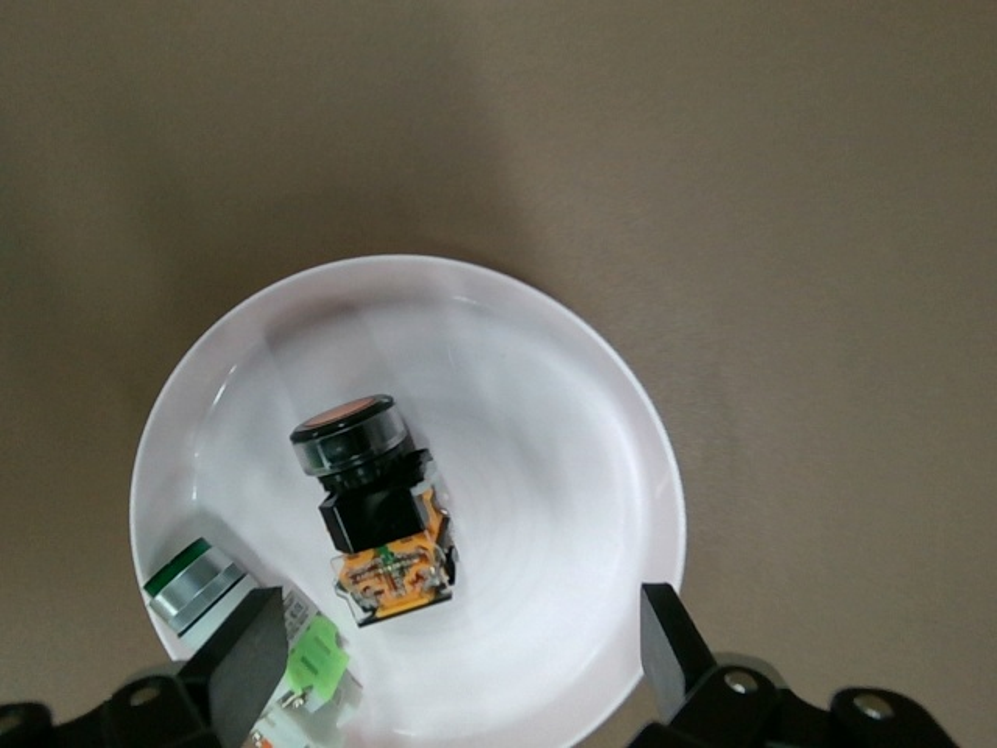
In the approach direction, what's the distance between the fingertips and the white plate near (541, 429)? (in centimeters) 4.8 cm.
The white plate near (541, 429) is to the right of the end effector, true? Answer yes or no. Yes.
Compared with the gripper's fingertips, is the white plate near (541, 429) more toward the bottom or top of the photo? Top.
